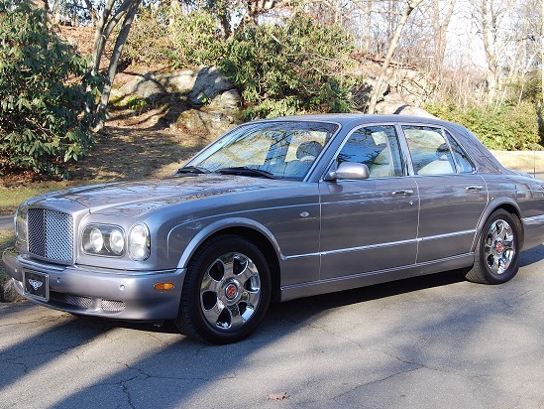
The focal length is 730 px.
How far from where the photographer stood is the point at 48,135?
13.4m

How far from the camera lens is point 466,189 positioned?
22.5ft

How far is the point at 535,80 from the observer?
1228 inches

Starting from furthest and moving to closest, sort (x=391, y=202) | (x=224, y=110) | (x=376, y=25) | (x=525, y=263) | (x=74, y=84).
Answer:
1. (x=376, y=25)
2. (x=224, y=110)
3. (x=74, y=84)
4. (x=525, y=263)
5. (x=391, y=202)

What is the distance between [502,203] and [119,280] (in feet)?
13.6

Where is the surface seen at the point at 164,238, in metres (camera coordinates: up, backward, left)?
(-0.22, -4.80, 0.70)

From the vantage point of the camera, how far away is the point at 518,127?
90.7 feet

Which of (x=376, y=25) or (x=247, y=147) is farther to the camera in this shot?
(x=376, y=25)

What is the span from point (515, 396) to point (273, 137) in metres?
3.04

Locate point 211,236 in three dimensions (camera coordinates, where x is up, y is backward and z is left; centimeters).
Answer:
(-23, -511, 42)

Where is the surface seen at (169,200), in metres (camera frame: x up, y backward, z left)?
(0.03, -5.07, 0.71)

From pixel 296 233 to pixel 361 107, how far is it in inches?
801

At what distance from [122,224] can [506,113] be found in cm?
2517

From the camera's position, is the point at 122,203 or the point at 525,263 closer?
the point at 122,203

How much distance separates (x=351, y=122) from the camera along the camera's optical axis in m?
6.31

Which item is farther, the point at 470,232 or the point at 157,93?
the point at 157,93

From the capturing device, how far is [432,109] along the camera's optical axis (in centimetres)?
2690

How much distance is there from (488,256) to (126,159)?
10753 millimetres

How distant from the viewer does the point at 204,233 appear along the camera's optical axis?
4973mm

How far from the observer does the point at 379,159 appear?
20.9 ft

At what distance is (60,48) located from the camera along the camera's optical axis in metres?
13.2

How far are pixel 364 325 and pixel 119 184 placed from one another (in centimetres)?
224

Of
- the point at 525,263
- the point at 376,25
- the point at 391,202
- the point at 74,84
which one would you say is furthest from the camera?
the point at 376,25
